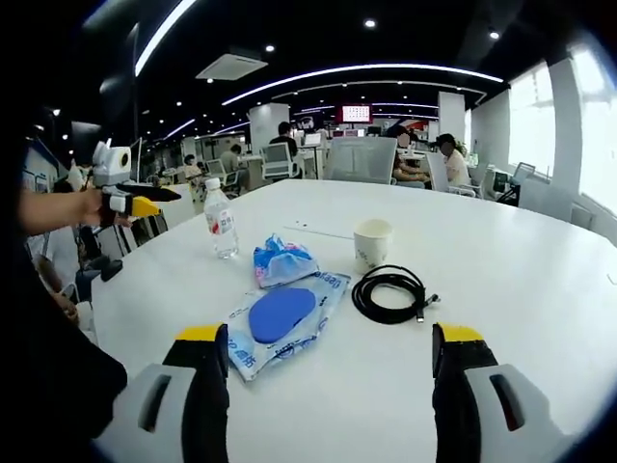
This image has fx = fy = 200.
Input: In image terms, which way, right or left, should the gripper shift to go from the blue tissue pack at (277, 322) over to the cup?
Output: Right.
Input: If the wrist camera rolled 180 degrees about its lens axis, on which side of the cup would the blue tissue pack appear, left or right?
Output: Right.
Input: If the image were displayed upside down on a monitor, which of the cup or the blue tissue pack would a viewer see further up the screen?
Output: The blue tissue pack.
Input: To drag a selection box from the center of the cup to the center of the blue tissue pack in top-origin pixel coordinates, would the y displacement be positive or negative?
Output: Positive.
